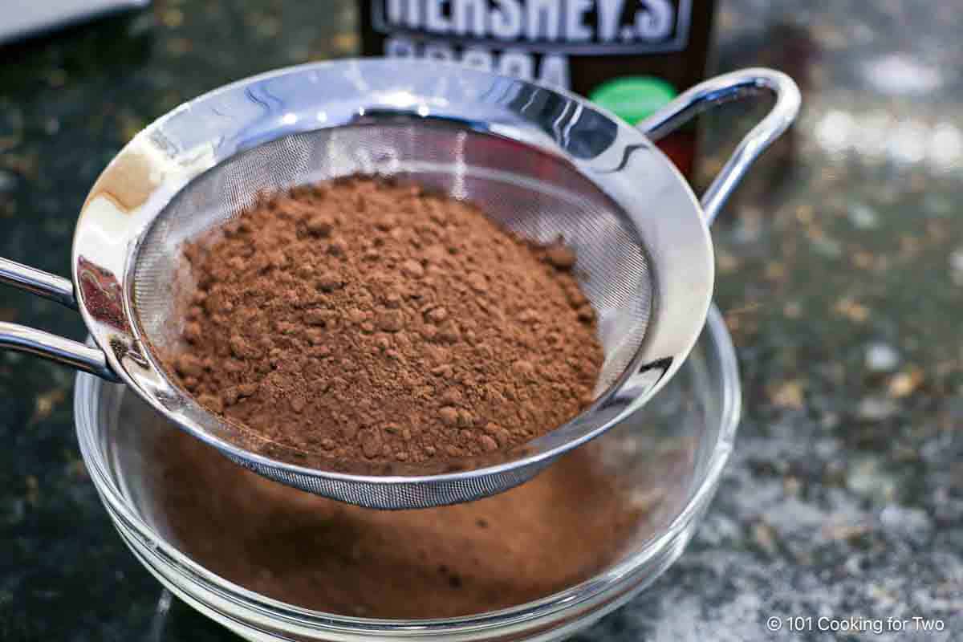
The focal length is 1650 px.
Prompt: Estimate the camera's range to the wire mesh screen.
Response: The camera is 0.430m from the wire mesh screen.

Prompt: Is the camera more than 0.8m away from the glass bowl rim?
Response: No

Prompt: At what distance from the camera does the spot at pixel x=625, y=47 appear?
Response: 0.459m or so.

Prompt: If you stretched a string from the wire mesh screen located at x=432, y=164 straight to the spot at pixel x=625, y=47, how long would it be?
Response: 0.070m or so.

